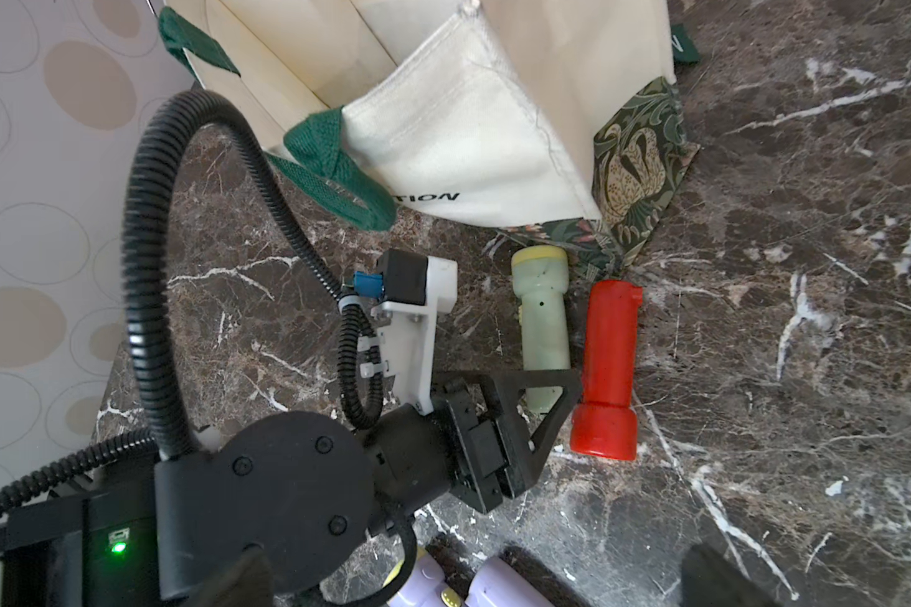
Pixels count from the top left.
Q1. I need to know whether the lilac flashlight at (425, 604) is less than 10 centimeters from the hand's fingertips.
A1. Nope

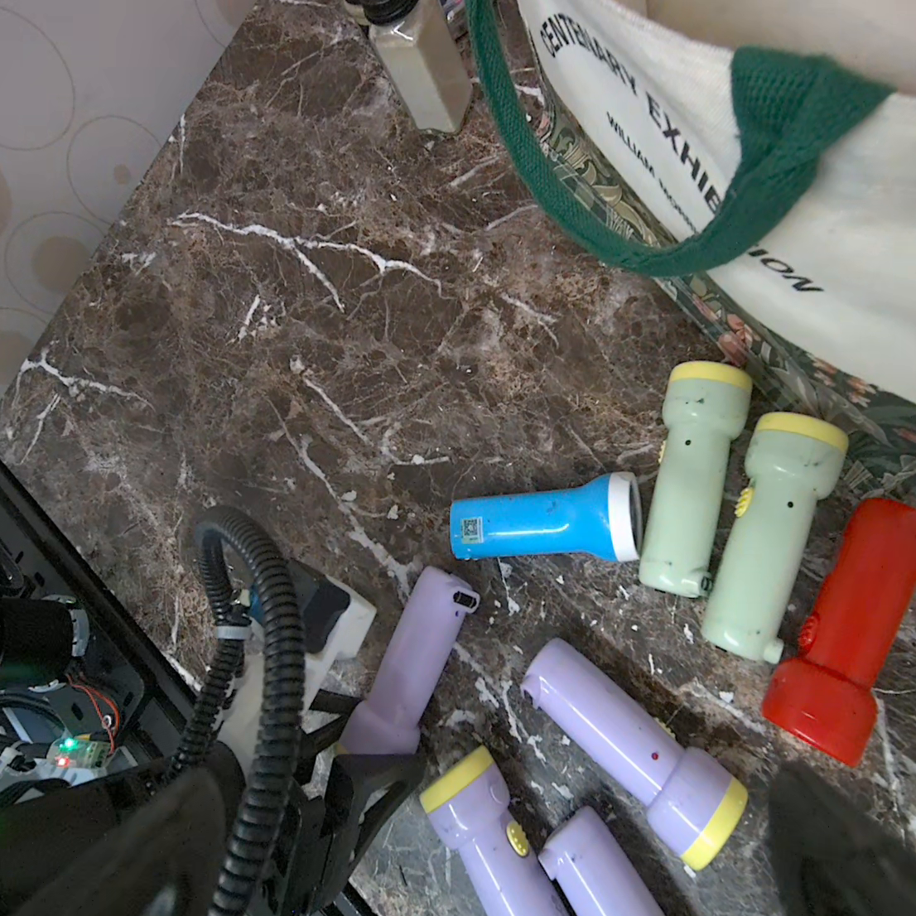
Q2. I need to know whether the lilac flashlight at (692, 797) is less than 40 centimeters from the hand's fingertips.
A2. Yep

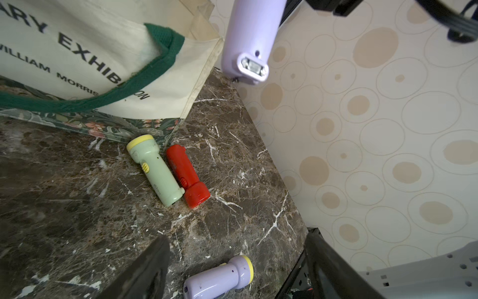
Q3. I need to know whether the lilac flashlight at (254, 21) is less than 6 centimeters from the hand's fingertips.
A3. Nope

